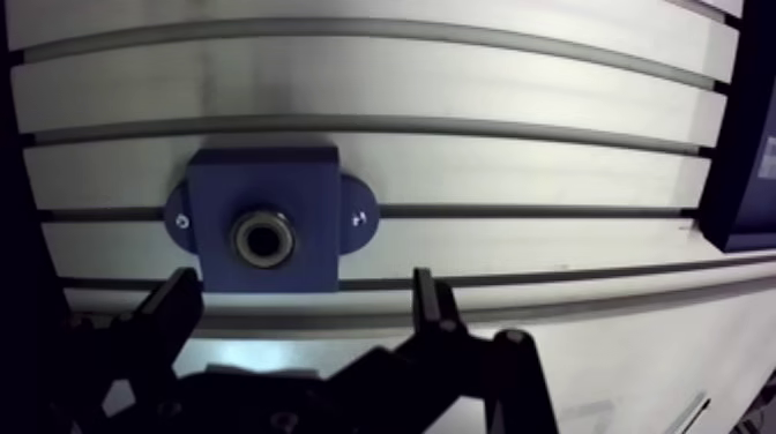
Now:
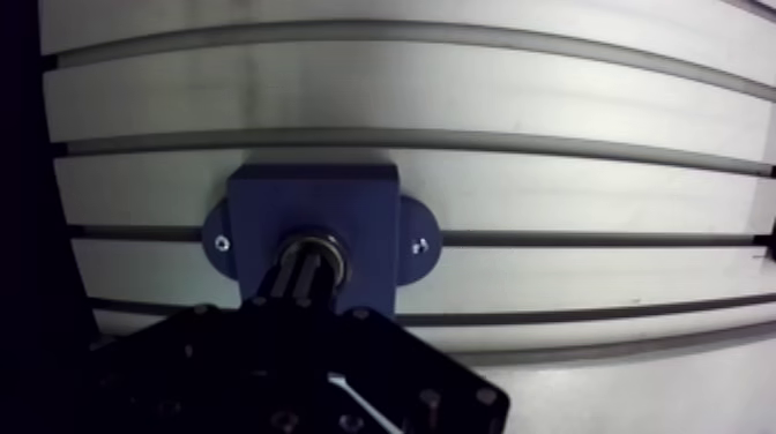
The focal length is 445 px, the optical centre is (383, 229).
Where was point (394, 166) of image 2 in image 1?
[335, 148]
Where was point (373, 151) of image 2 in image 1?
[317, 135]
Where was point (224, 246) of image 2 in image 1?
[184, 224]
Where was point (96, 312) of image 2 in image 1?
[66, 291]
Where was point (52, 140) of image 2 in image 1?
[21, 131]
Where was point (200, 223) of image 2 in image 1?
[162, 203]
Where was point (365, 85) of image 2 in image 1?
[310, 77]
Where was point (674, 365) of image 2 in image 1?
[604, 325]
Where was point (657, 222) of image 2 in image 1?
[582, 196]
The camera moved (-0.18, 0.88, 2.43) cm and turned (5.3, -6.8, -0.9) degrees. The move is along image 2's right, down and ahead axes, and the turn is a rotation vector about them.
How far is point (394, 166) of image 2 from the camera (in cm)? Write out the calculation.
Match in image 1: (335, 148)
Lens distortion: small
With the camera's turn undone = (335, 148) rotated by (-5.3, 6.8, 0.9) degrees = (389, 190)
Parallax in y = 190 - 166 = 24 px
Pixels from centre = 190 - 229 = -39 px
Depth = (focal length * move down - pixels from centre * move ahead) / parallax = (445 * 0.88 - (-39) * 2.43) / 24 = (391.6 - (-94.77)) / 24 = 486.37 / 24 = 20.3 cm
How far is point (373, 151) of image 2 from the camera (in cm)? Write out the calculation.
Match in image 1: (317, 135)
Lens distortion: small
With the camera's turn undone = (317, 135) rotated by (-5.3, 6.8, 0.9) degrees = (372, 177)
Parallax in y = 177 - 151 = 26 px
Pixels from centre = 177 - 229 = -52 px
Depth = (focal length * move down - pixels from centre * move ahead) / parallax = (445 * 0.88 - (-52) * 2.43) / 26 = (391.6 - (-126.36)) / 26 = 517.96 / 26 = 19.9 cm
